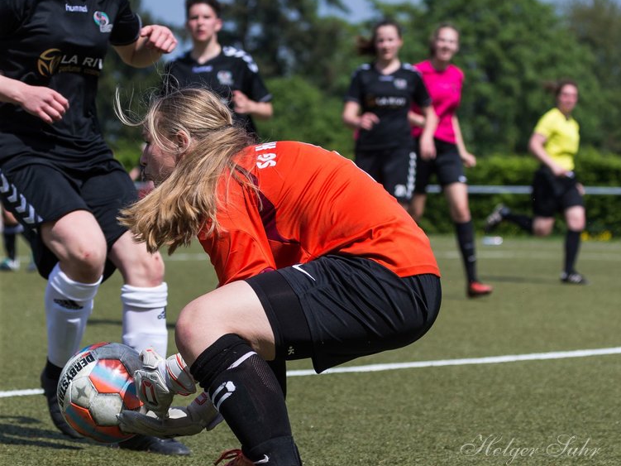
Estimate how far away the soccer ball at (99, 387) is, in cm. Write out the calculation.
Opposite edges: (100, 343), (100, 442)
Physical size ≈ 32.4 cm
Size in pixels = 442 − 343 = 99 px
Focal length ≈ 1250 px
Distance = focal length × physical size / size in pixels = 1250 × 32.4 / 99 = 409.1 cm
